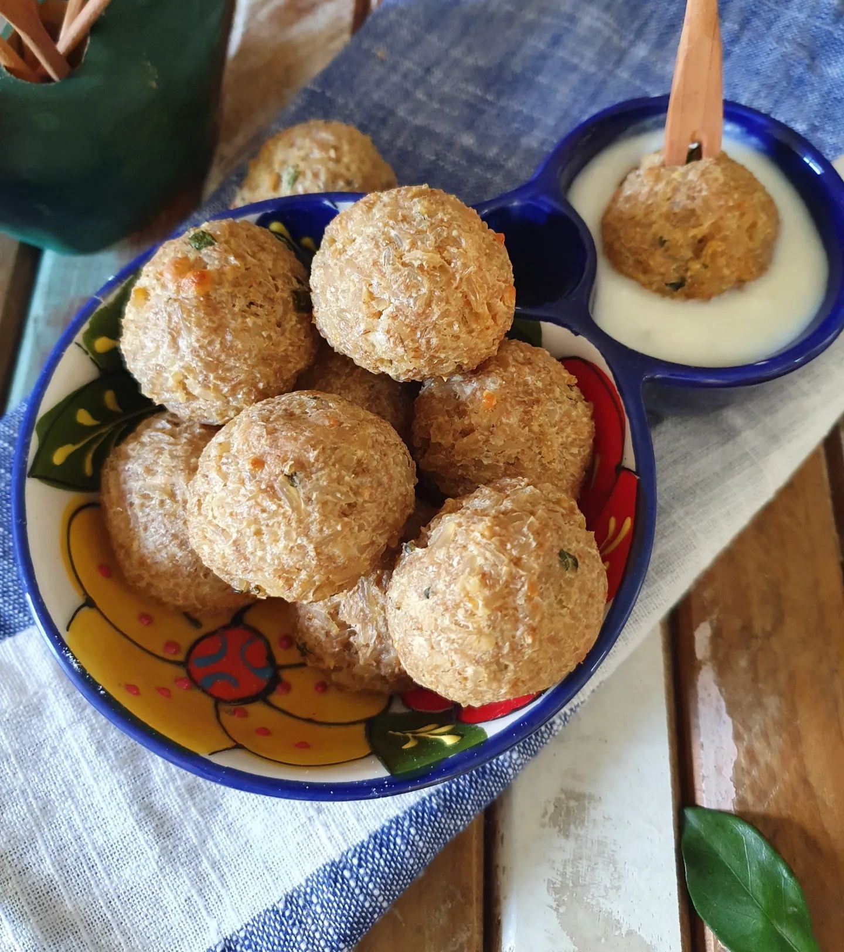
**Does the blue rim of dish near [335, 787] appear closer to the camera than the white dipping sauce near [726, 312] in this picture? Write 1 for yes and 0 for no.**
1

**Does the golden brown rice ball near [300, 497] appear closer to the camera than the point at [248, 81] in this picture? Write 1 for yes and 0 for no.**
1

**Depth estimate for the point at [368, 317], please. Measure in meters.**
0.224 m

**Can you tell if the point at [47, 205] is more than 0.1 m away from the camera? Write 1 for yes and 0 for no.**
1

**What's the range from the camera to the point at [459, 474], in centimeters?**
24.4 cm

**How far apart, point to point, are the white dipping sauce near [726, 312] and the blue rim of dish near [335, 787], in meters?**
0.141 m

